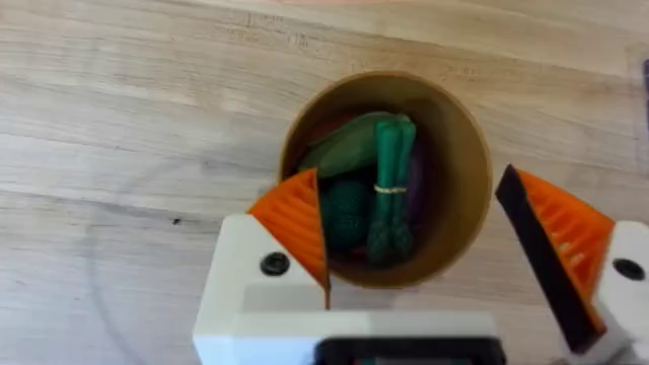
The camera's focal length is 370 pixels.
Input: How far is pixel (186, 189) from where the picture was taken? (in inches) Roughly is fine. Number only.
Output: 13
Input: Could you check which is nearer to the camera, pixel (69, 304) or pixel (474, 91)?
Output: pixel (69, 304)
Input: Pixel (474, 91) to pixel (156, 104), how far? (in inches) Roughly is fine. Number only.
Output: 12
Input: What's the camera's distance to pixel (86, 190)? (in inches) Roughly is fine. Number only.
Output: 12
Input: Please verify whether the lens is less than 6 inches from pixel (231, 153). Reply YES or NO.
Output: NO
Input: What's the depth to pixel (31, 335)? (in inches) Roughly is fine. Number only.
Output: 12
